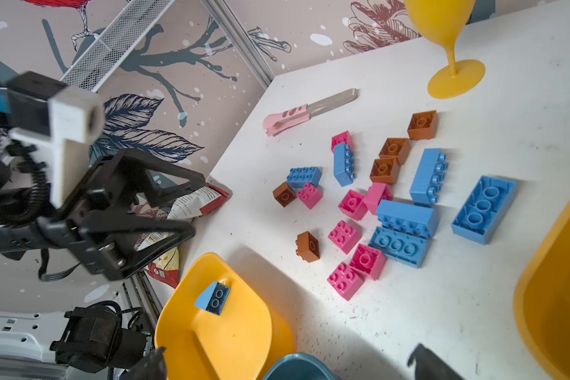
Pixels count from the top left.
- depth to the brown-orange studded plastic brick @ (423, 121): 14.1 inches
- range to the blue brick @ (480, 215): 10.1 inches
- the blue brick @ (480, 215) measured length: 2.8 inches
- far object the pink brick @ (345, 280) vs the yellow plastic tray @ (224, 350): the yellow plastic tray
